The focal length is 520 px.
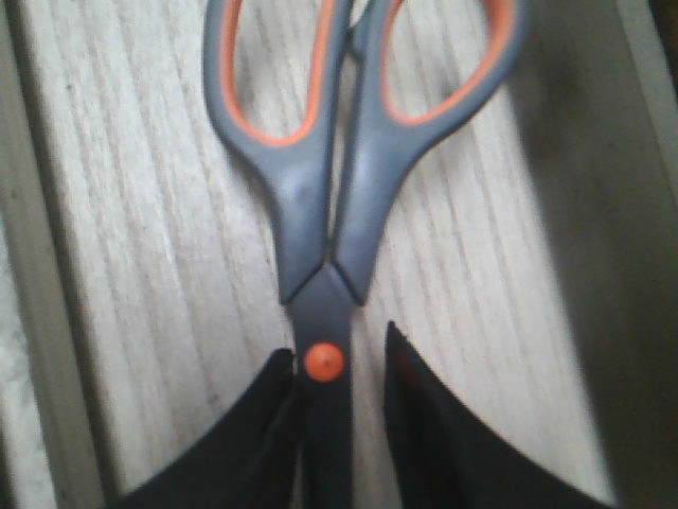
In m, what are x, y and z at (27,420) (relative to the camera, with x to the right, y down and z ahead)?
(-0.074, 0.043, 0.126)

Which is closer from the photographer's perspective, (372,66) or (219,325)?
(372,66)

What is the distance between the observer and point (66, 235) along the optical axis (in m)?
0.136

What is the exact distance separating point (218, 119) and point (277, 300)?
2.30 inches

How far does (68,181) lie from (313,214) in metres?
0.070

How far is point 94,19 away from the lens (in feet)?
0.489

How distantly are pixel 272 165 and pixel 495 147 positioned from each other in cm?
10.0

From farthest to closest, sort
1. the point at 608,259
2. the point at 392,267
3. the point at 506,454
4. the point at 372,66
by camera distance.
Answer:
the point at 608,259, the point at 392,267, the point at 372,66, the point at 506,454

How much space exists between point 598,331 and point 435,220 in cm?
7.1

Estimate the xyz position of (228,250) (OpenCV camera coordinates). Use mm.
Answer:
(-31, 2, 151)

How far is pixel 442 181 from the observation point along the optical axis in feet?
0.584

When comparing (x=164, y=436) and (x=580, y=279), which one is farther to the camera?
(x=580, y=279)

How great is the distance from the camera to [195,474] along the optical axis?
0.069 m

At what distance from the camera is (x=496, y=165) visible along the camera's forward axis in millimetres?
185

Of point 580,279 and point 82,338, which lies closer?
point 82,338

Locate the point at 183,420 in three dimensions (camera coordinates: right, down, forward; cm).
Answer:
(-4.1, 4.8, 14.0)

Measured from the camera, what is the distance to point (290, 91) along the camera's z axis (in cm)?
16.5

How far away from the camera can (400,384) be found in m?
0.098

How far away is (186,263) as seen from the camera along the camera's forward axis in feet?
0.482

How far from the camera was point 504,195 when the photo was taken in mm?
184

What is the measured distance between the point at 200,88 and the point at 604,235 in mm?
149

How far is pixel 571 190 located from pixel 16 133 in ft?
0.581

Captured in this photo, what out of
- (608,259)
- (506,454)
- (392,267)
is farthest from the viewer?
(608,259)
